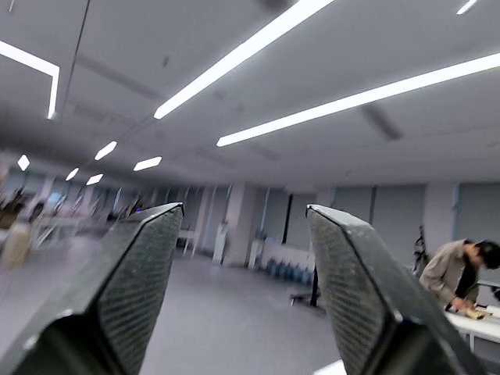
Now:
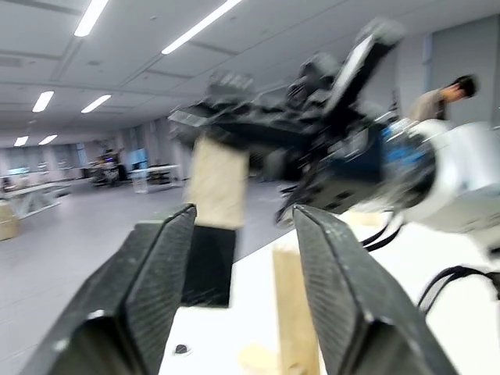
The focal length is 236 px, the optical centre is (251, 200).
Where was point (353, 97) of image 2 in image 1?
moved
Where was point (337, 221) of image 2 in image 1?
on the gripper
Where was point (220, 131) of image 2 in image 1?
moved
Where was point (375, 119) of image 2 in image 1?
out of view
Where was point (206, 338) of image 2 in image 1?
out of view
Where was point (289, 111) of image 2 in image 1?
moved
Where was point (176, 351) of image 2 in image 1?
out of view
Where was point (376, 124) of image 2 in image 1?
out of view
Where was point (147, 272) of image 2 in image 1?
on the gripper
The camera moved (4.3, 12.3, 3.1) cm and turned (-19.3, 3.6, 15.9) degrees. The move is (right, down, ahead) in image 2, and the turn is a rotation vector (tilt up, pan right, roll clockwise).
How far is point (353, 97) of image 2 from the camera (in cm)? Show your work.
Same point in image 1: it moved, so can't triangulate
Depth by eye ≈ 15.0 cm
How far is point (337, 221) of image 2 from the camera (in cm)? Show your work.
Same point in image 1: it moves with the camera, so can't triangulate
Depth by eye ≈ 7.7 cm
